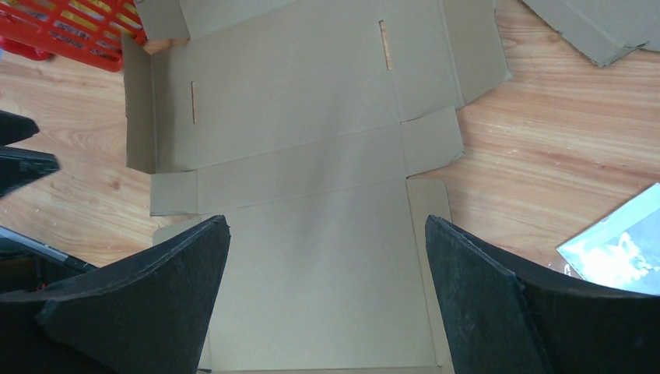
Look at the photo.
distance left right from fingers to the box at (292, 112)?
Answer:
I need to move sideways to line up with the box at (292, 112), and the move is 3.5 cm to the left.
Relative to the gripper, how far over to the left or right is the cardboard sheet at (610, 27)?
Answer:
The side-to-side move that centers the gripper on the cardboard sheet at (610, 27) is 25.9 cm to the right.
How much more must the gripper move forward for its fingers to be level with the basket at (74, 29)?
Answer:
The axial distance from the jaws to the basket is 31.4 cm.
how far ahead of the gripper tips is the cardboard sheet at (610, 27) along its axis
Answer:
The cardboard sheet at (610, 27) lies ahead of the gripper tips, along the gripper axis, by 21.6 cm.
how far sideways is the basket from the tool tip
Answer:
Seen from the wrist camera, the basket is offset from the fingertips by 29.8 cm to the left.
